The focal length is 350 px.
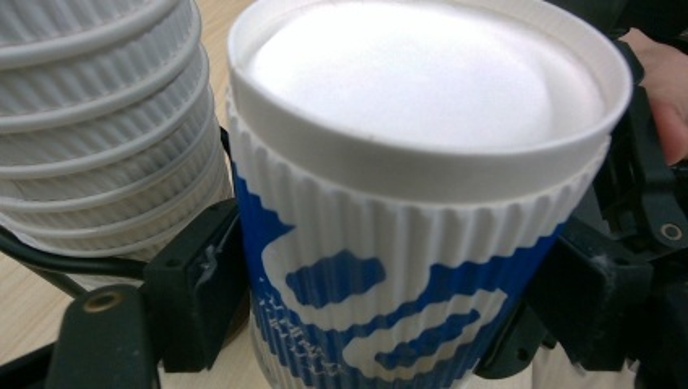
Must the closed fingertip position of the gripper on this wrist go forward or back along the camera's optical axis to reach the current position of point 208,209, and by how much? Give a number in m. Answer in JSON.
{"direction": "back", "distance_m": 0.027}

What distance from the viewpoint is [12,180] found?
0.087 metres

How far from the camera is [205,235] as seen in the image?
7.6cm

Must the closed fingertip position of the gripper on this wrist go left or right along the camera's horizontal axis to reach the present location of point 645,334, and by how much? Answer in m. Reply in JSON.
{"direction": "right", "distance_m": 0.046}

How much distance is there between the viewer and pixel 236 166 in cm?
6.2

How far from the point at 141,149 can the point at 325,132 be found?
73mm

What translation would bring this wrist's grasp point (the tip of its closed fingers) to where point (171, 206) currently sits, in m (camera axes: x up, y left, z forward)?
(0.003, 0.068, 0.005)

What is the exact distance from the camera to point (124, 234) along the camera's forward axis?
0.380ft

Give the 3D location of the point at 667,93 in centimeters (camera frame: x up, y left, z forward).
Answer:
(3.3, -10.6, 11.5)

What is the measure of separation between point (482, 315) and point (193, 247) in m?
0.058

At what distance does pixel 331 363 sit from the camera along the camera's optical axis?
73 millimetres

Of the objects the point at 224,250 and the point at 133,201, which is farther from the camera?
the point at 133,201

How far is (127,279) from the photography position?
0.391 feet

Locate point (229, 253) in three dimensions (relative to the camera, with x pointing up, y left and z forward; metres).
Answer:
(-0.013, 0.026, 0.079)

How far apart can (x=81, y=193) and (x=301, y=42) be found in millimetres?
74

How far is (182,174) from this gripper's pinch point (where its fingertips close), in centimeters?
6.5

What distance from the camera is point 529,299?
86 mm

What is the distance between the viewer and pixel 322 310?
6.5cm

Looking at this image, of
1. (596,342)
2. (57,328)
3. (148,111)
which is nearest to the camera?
(596,342)

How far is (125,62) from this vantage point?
8.1 centimetres

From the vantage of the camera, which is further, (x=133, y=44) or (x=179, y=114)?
(x=179, y=114)

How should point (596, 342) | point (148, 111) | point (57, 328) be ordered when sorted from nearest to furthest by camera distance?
point (596, 342)
point (148, 111)
point (57, 328)

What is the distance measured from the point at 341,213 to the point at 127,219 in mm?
90

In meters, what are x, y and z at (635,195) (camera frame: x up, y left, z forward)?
(0.000, -0.087, 0.105)

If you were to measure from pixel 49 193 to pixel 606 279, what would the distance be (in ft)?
0.426

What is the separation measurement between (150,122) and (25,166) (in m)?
0.029

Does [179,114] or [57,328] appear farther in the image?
[57,328]
